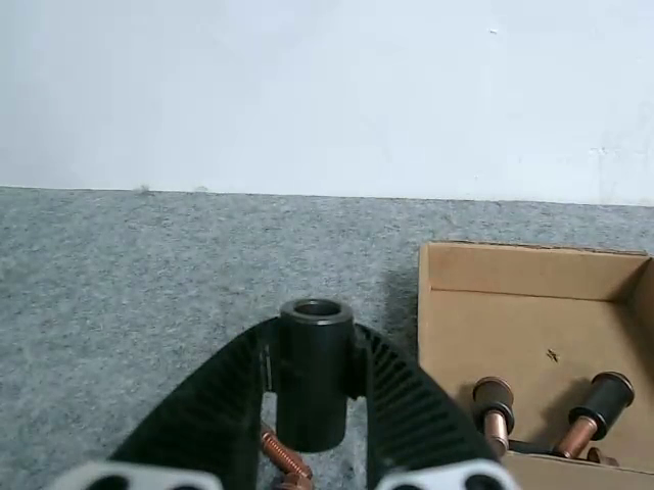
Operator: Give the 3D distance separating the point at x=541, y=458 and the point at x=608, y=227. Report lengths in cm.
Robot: I get 29.3 cm.
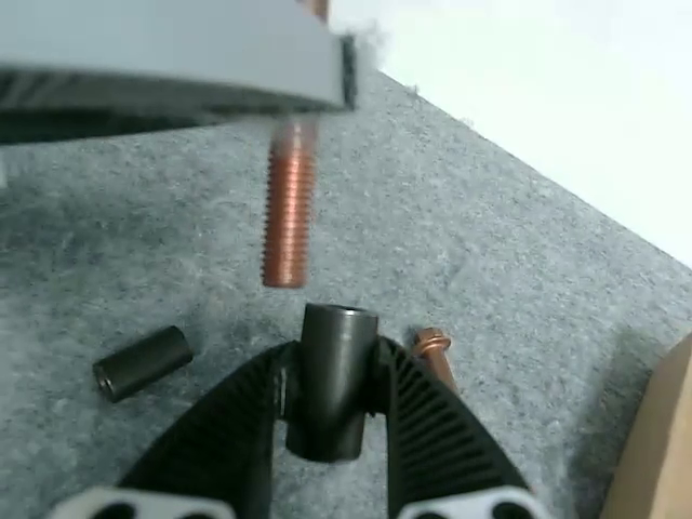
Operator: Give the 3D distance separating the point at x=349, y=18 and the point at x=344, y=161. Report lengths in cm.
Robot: I get 20.6 cm.
